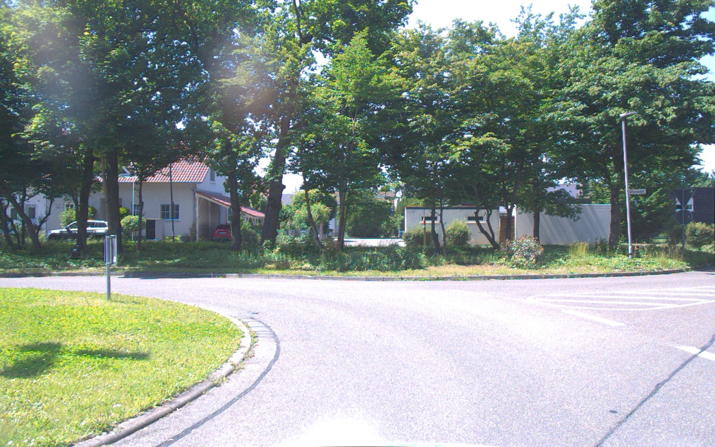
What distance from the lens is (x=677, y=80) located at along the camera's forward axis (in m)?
21.6

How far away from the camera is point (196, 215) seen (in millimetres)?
42786

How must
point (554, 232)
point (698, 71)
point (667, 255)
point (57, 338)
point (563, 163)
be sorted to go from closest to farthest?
point (57, 338) < point (698, 71) < point (667, 255) < point (563, 163) < point (554, 232)

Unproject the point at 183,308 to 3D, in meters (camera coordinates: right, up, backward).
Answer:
(-3.08, -1.43, -10.25)

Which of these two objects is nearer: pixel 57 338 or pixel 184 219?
pixel 57 338

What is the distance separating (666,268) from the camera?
19.9 metres

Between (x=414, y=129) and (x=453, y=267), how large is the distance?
5.75 m

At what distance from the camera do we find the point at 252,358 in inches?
264

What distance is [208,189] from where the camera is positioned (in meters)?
45.6

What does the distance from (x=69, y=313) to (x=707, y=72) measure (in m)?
24.8

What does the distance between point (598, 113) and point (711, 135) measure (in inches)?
247

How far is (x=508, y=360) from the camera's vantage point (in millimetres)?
6731

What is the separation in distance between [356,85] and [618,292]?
10946 millimetres

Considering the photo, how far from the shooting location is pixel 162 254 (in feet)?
83.5

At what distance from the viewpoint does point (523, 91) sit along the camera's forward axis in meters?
25.7

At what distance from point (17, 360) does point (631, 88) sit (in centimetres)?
2128

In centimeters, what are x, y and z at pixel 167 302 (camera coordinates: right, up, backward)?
(-363, -145, -1114)

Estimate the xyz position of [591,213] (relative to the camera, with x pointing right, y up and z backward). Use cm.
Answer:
(1412, 38, -3715)

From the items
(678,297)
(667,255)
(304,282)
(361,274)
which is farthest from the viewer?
(667,255)

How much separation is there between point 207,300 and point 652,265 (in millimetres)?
14687

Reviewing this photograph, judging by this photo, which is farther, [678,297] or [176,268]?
[176,268]

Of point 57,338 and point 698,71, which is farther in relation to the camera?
point 698,71

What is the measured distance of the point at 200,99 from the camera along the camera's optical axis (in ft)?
76.2
